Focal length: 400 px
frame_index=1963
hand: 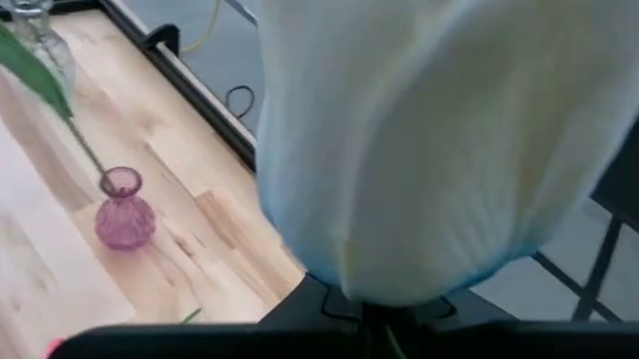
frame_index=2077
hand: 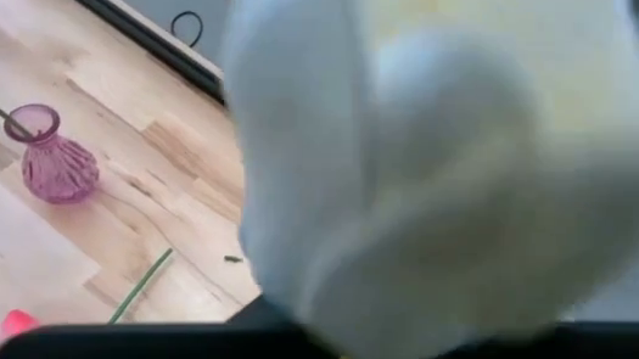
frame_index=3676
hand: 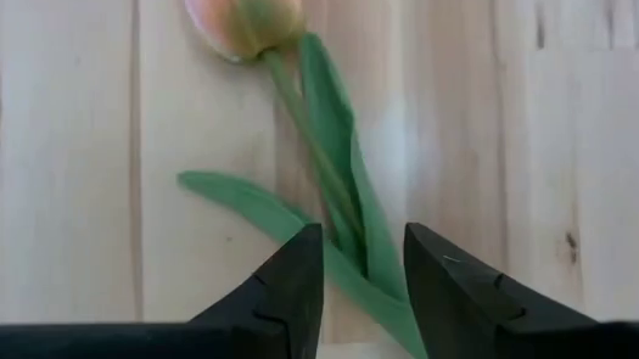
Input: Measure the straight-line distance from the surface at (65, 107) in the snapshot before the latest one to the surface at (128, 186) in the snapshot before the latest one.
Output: 5.1 in
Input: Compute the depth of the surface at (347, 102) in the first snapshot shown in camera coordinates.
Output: 2.6 in
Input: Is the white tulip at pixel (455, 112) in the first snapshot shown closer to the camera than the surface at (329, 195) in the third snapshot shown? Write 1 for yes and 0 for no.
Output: 1
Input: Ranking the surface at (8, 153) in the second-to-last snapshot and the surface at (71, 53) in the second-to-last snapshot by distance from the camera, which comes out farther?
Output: the surface at (71, 53) in the second-to-last snapshot
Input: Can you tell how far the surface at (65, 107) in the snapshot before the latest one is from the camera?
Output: 17.8 in
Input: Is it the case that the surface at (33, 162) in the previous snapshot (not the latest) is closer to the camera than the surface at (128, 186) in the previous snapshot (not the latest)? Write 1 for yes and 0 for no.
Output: 1
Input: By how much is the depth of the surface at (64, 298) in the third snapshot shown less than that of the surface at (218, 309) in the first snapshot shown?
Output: 12.5 in
